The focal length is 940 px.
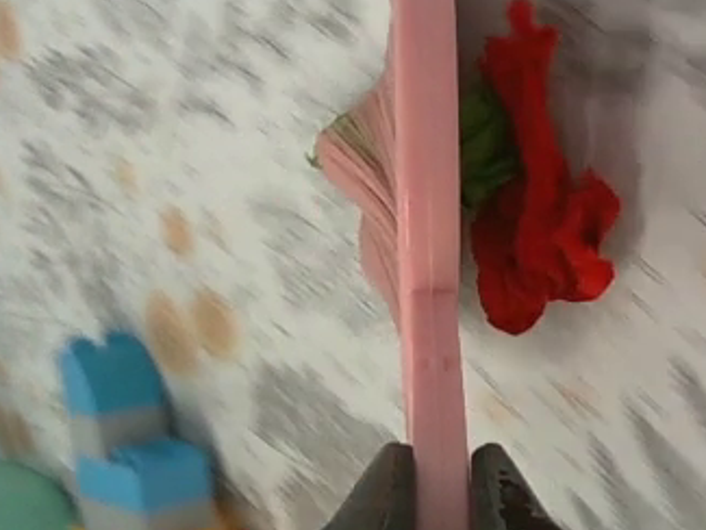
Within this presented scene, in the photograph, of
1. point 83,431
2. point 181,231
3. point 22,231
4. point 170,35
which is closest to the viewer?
point 170,35

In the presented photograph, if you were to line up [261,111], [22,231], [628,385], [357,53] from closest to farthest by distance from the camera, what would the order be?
1. [628,385]
2. [357,53]
3. [261,111]
4. [22,231]

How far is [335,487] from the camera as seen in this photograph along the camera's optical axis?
1.125 ft

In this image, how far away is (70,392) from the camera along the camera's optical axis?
0.423m

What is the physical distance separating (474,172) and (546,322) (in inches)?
1.83

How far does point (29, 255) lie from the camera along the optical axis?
50.2cm

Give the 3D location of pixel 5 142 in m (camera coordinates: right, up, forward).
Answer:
(-0.168, 0.059, 0.485)

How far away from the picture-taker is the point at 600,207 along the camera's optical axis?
21.4 cm

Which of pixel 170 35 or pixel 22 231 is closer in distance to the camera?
pixel 170 35

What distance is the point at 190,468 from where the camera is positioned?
39.3 cm

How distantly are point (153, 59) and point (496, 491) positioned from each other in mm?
278

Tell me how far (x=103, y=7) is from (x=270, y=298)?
13.0 centimetres

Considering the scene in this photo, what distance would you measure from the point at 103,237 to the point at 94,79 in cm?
7.2

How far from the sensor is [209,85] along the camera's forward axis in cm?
33.3

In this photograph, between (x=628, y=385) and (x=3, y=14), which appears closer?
(x=628, y=385)

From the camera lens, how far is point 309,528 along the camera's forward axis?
0.365 m

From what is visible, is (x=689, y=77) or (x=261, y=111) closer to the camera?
(x=689, y=77)

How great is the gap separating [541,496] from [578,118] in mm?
109

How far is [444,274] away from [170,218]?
0.255 metres

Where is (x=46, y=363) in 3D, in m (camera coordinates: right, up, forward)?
(-0.166, -0.055, 0.529)

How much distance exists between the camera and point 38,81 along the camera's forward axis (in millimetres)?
436

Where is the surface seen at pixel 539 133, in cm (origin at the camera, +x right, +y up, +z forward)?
(4.3, 3.0, 21.7)

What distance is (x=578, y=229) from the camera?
21.4 cm
